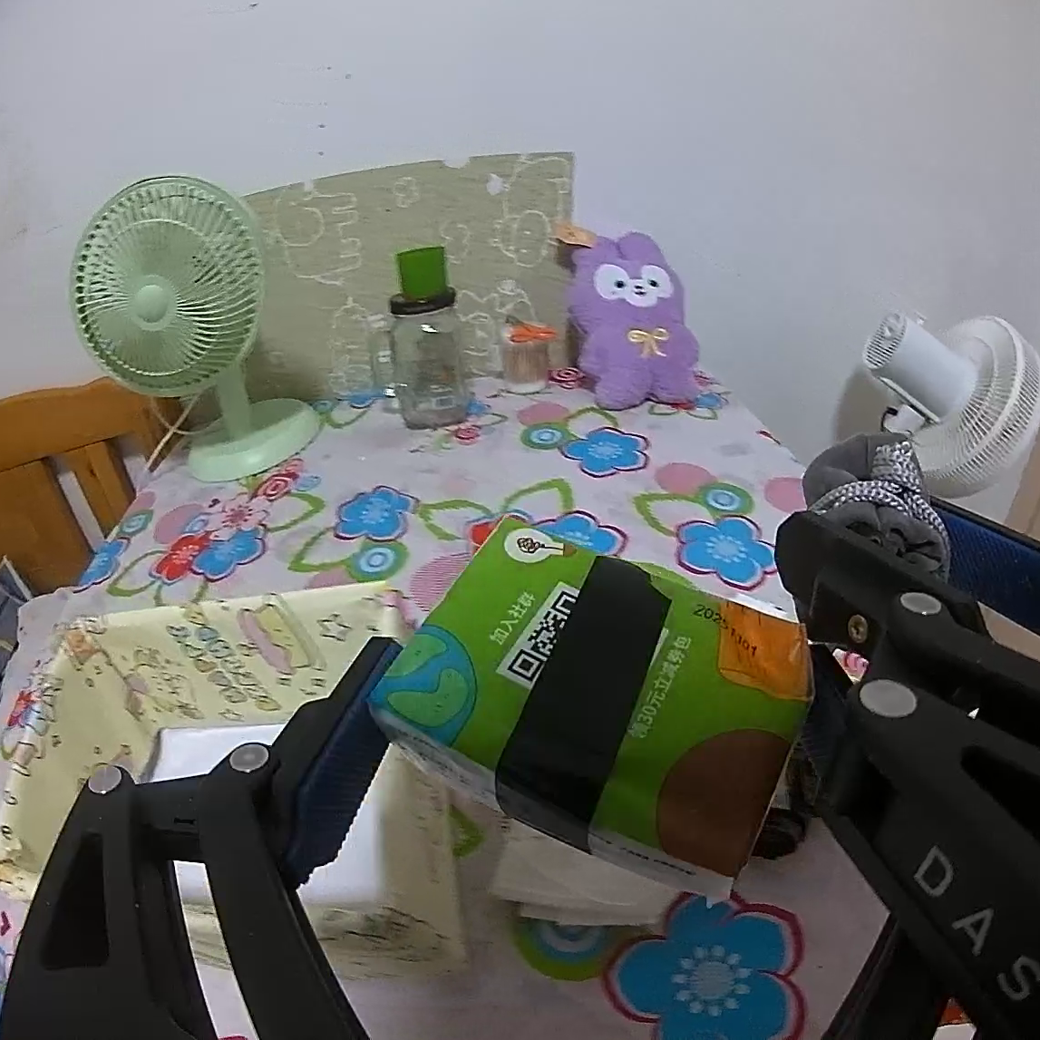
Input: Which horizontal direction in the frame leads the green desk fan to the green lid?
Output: right
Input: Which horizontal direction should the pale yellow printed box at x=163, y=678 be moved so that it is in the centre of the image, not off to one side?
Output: right
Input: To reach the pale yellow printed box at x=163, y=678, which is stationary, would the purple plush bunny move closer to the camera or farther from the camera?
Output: closer
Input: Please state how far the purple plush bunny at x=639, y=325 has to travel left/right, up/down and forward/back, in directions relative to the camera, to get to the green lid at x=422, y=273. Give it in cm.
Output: left: 22.1 cm; up: 3.5 cm; back: 8.3 cm
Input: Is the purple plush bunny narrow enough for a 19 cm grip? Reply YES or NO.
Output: YES
